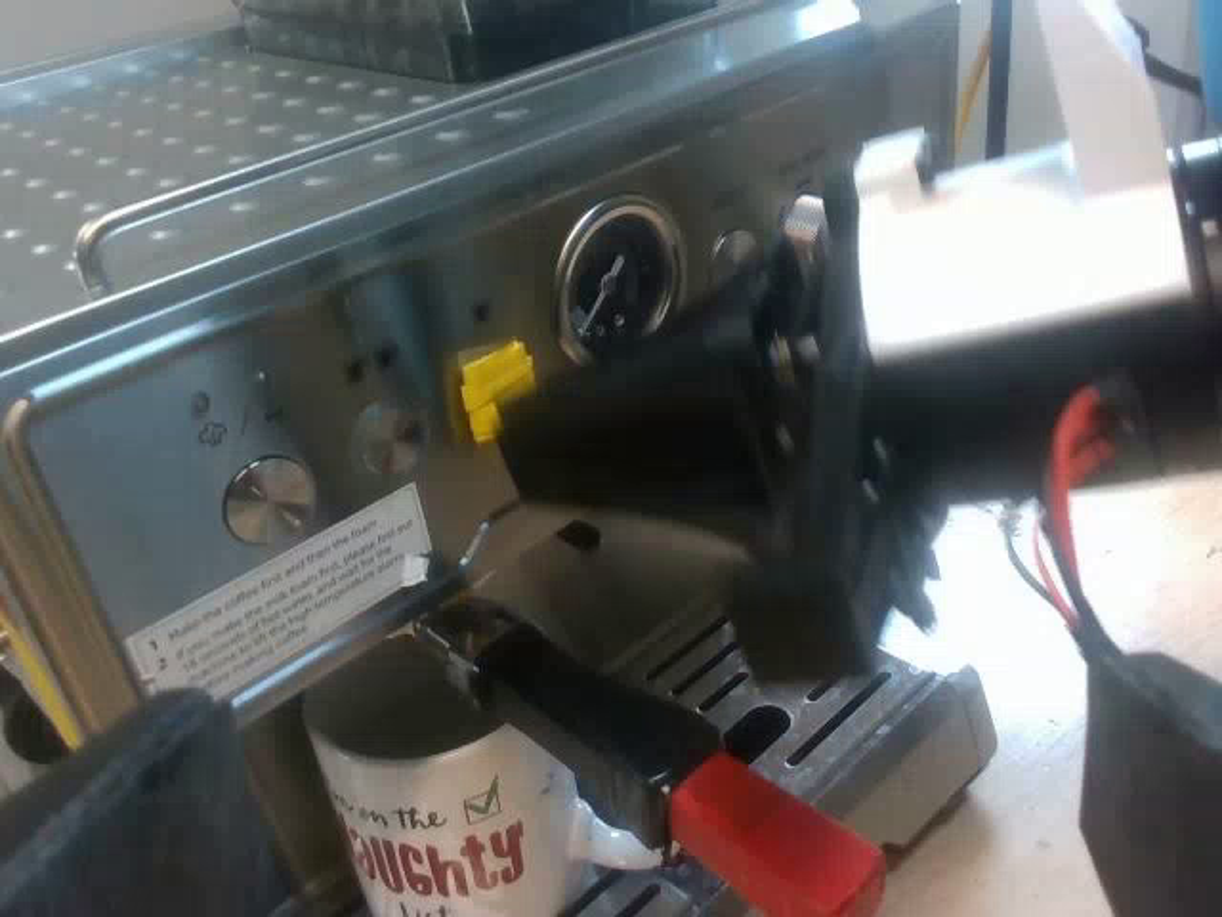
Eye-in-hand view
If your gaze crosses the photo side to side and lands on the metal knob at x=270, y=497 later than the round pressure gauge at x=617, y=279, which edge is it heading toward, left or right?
left
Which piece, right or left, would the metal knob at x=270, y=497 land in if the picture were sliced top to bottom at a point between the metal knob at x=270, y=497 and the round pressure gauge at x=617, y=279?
left
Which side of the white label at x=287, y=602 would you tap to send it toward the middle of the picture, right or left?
left
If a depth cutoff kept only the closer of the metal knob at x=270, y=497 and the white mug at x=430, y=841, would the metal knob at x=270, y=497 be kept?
yes
